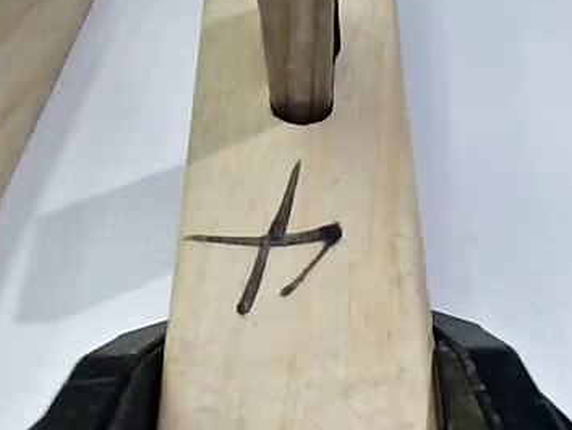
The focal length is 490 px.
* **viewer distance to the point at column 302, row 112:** 0.100 meters
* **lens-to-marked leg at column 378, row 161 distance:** 0.096 meters
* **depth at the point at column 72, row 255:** 0.134 meters
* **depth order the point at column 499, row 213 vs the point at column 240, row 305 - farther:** The point at column 499, row 213
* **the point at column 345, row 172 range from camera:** 0.095 meters
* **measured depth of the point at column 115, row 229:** 0.138 meters
